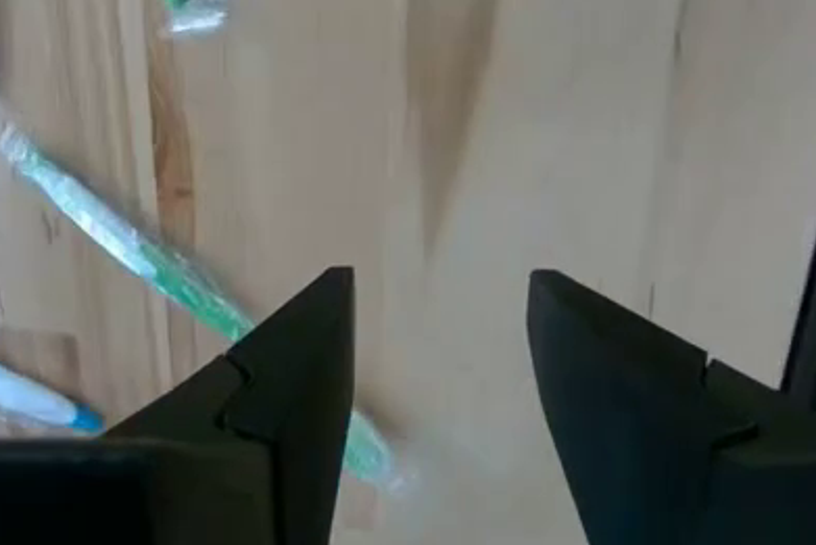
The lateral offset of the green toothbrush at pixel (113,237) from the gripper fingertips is 0.113 m to the left.
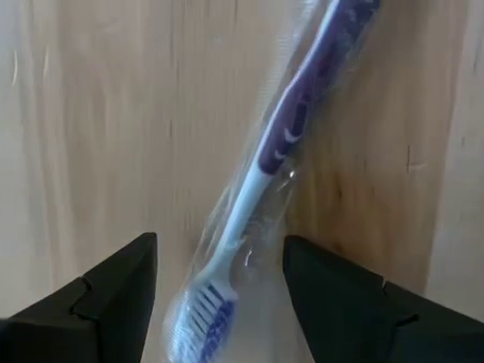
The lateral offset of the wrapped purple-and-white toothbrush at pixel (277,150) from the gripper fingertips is 0.012 m to the right.
